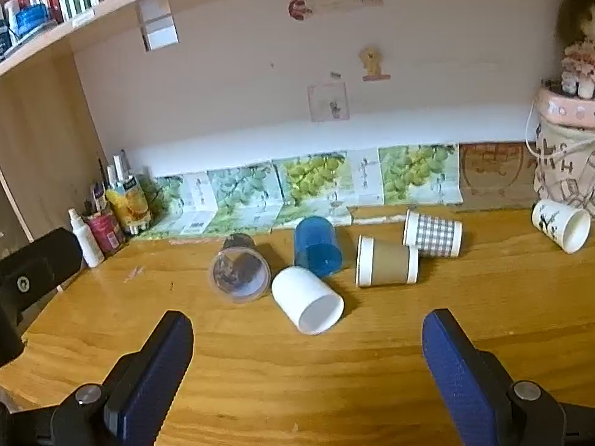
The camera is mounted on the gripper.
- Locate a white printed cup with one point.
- (x=562, y=225)
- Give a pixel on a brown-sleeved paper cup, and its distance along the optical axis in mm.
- (x=386, y=262), 491 millimetres
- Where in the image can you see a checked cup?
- (x=433, y=234)
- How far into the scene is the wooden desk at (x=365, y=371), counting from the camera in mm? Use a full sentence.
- Measured from the camera, the wooden desk at (x=365, y=371) is 403 millimetres away.
